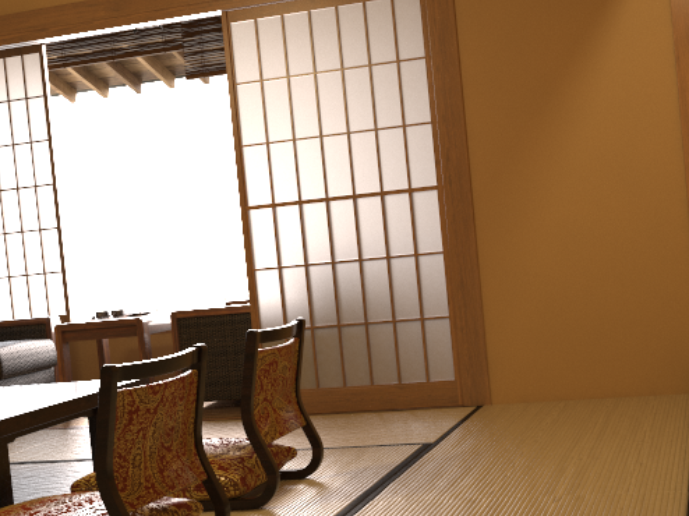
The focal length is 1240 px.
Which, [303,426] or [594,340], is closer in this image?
[303,426]

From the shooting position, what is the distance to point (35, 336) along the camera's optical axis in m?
7.45

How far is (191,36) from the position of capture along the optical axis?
25.5ft

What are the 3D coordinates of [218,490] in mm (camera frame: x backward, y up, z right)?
(-3280, -620, -337)

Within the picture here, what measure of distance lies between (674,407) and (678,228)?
815 mm

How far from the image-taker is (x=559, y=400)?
17.9 ft

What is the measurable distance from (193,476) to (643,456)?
1.58 m

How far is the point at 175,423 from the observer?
315 cm

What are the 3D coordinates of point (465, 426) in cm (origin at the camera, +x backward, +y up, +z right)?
(-500, -68, 49)

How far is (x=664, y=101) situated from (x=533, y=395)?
1.40m

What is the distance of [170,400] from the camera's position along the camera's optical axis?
311 cm

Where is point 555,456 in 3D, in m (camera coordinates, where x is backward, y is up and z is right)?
(-4.14, -0.67, 0.71)

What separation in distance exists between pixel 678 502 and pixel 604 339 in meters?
2.15

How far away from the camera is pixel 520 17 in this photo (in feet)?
17.9

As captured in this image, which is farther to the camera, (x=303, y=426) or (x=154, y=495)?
(x=303, y=426)

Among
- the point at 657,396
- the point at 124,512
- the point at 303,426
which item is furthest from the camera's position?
the point at 657,396

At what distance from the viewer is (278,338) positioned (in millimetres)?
3869

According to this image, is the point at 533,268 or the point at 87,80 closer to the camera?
the point at 533,268

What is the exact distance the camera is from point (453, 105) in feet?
18.2

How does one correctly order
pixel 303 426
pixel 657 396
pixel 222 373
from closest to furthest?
pixel 303 426
pixel 657 396
pixel 222 373

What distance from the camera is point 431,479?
3954mm

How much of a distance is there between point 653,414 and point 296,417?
5.17 feet

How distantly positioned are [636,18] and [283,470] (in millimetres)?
2544
